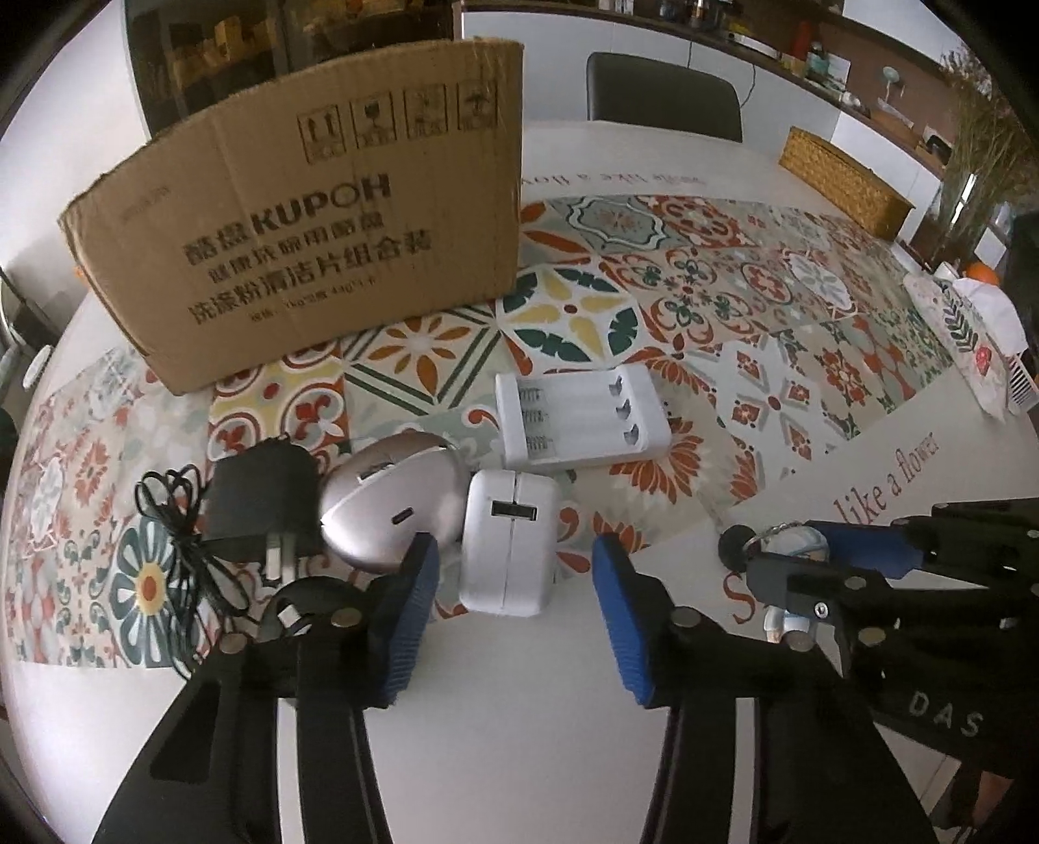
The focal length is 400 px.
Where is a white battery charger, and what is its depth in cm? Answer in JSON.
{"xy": [577, 415], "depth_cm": 17.7}
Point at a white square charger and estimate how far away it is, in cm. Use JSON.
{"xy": [507, 542], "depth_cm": 11.4}
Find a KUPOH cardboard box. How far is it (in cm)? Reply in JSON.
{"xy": [312, 239], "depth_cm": 14.8}
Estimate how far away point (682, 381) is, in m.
0.203
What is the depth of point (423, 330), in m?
0.217
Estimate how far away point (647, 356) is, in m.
0.210
